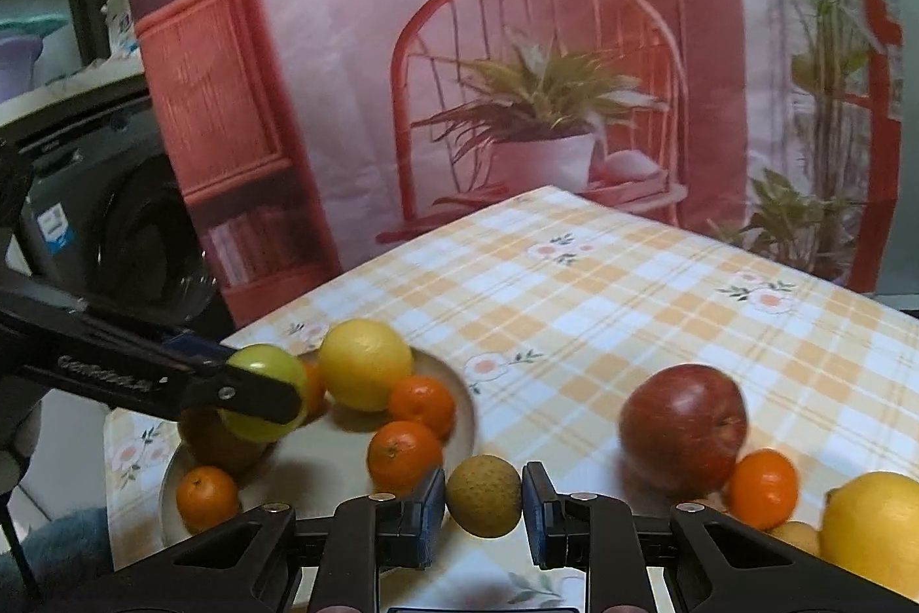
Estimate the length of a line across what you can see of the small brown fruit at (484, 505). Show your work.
Physical size ≈ 2.4 cm
Opposite edges: (484, 454), (484, 538)
Size in the image = 538 - 454 = 84 px
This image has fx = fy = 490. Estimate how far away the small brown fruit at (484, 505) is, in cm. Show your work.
Distance from the camera = focal length · physical size / size in the image = 490 · 2.4 / 84 = 14.0 cm
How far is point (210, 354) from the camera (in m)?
0.216
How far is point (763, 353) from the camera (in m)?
0.290
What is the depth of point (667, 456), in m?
0.193
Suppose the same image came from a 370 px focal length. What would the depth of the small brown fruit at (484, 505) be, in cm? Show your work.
Distance from the camera = focal length · physical size / size in the image = 370 · 2.4 / 84 = 10.6 cm
